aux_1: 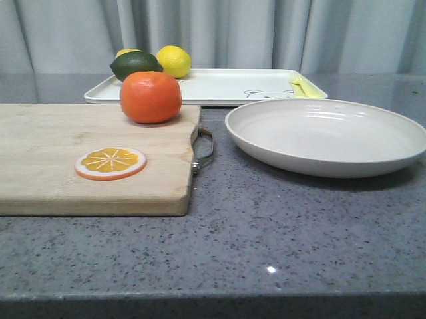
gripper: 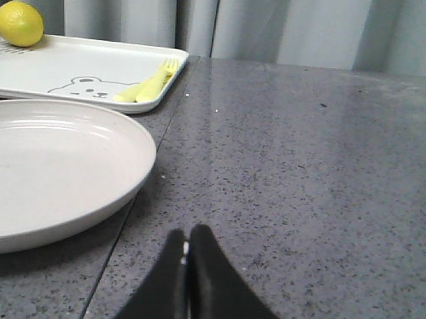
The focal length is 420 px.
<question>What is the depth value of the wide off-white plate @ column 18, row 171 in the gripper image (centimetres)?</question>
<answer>30.1</answer>
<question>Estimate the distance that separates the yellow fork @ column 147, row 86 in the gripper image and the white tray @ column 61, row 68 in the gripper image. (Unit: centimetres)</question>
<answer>15.4</answer>
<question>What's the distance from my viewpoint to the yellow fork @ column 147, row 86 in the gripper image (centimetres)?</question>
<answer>47.5</answer>
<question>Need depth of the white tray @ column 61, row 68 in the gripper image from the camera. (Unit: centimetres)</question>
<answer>55.1</answer>
